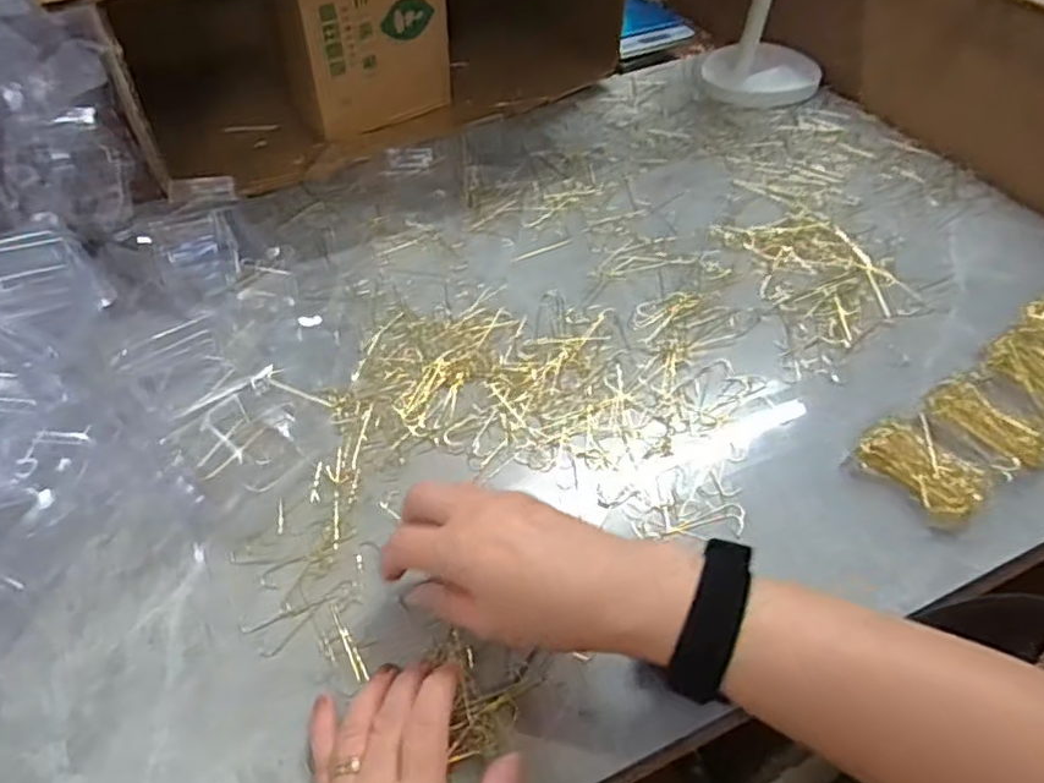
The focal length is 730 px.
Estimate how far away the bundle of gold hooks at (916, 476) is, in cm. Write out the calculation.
Edges: (867, 430), (980, 508)
Real span ≈ 8.6 cm
Span in the image = √((980 - 867)² + (508 - 430)²) = 137 px
Depth = focal length × real span / span in the image = 730 × 8.6 / 137 = 45.8 cm
